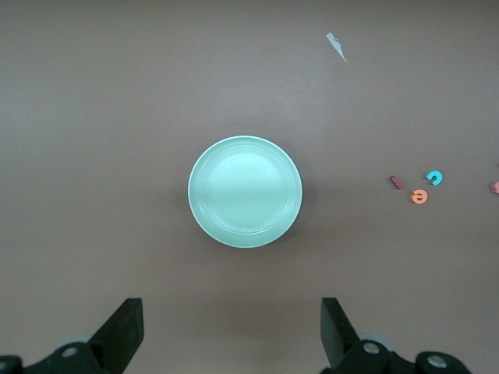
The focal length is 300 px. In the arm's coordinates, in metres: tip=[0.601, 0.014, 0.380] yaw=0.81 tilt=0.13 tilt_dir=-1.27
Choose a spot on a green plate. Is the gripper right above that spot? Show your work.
Green plate: pixel (245, 183)
Going straight down, the gripper lands at: (259, 182)
Gap right in the picture ~ -0.026 m
Gap up in the picture ~ -0.001 m
Picture right, in the arm's axes = (cos(yaw), sin(yaw)) = (cos(0.81), sin(0.81)) = (0.689, 0.724)
Picture up, in the arm's axes = (-sin(yaw), cos(yaw)) = (-0.724, 0.689)
Move = gap right * picture right + gap up * picture up = -0.026 * (0.689, 0.724) + (-0.001) * (-0.724, 0.689) = (-0.017, -0.020) m
New position = tip + move = (0.601, 0.014) + (-0.017, -0.020) = (0.584, -0.006) m
Length of the move = sqrt((-0.017)**2 + (-0.020)**2) = 0.026 m
Lined up (within 0.02 m)? 0.026 >= 0.02, so no
